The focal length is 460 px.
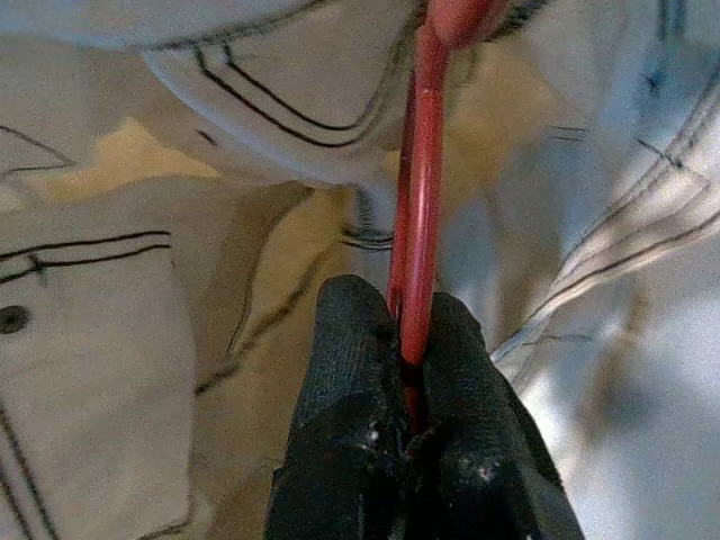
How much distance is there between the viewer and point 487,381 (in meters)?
0.066

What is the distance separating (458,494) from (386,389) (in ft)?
0.051

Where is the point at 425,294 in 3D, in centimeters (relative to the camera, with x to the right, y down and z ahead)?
(0.9, 0.4, 6.8)

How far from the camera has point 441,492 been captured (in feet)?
0.187

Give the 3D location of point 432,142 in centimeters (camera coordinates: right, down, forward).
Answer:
(1.0, -1.8, 6.6)

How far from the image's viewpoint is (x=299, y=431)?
0.062 m

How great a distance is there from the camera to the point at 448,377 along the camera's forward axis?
6.5 centimetres

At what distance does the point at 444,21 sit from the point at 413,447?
0.056 m

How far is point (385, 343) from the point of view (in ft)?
0.226

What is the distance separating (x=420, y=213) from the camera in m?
0.066

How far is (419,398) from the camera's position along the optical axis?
7.0cm

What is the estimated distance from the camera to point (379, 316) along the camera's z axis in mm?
75

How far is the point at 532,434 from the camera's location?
6.5 cm

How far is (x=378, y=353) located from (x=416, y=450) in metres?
0.014

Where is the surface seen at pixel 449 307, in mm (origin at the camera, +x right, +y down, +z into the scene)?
(15, 7, 80)
